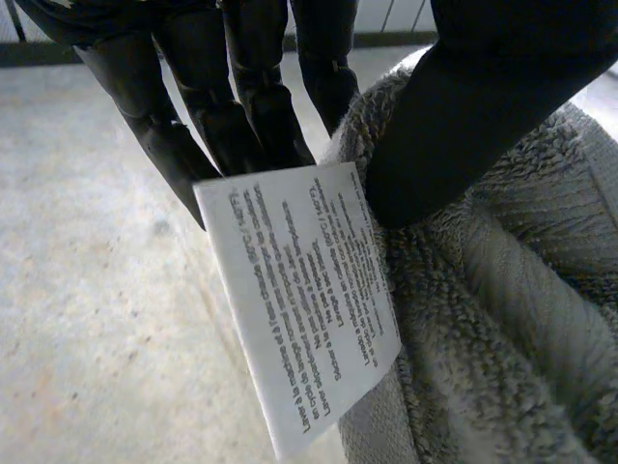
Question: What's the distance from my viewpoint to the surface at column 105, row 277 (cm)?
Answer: 76.9cm

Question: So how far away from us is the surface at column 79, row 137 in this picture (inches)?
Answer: 38.2in

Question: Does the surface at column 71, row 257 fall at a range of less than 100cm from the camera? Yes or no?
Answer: Yes

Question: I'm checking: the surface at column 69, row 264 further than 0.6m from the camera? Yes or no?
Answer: Yes

